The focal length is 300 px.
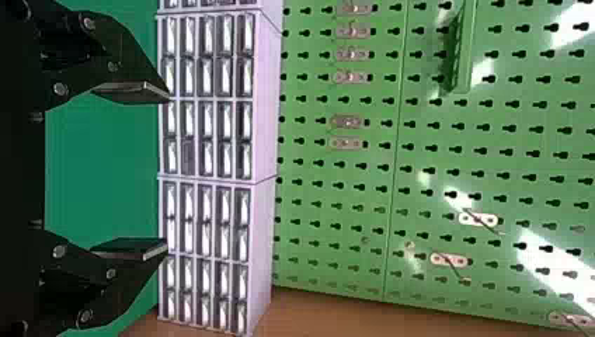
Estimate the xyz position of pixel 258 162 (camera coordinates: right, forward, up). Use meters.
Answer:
(-0.082, 0.628, 0.019)

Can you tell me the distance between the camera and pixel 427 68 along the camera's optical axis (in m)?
0.651

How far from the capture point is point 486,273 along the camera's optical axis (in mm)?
669

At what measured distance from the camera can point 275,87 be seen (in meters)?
0.695

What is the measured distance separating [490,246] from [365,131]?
14.69 inches

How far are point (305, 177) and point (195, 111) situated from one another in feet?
0.955

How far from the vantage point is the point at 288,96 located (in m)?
0.725

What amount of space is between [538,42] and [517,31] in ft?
0.152

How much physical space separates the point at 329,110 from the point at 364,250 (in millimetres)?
344

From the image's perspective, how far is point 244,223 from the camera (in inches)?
24.03

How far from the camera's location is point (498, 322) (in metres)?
0.708

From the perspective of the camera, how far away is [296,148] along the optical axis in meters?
0.735

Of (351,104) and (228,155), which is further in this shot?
(351,104)

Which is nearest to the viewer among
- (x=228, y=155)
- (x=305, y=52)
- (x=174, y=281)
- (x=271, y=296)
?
(x=228, y=155)

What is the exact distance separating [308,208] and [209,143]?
28.3cm

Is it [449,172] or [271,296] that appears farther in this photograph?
[271,296]

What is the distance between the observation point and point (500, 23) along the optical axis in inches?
24.03

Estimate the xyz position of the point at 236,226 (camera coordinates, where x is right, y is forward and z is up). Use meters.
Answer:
(-0.128, 0.622, -0.114)

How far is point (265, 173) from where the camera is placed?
0.674 metres

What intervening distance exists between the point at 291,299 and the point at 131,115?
0.568 meters

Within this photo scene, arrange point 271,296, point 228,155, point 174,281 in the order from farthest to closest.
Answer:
point 271,296 > point 174,281 > point 228,155

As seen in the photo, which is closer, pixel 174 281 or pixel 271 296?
pixel 174 281

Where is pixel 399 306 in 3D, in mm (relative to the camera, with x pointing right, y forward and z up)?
(253, 761, -342)
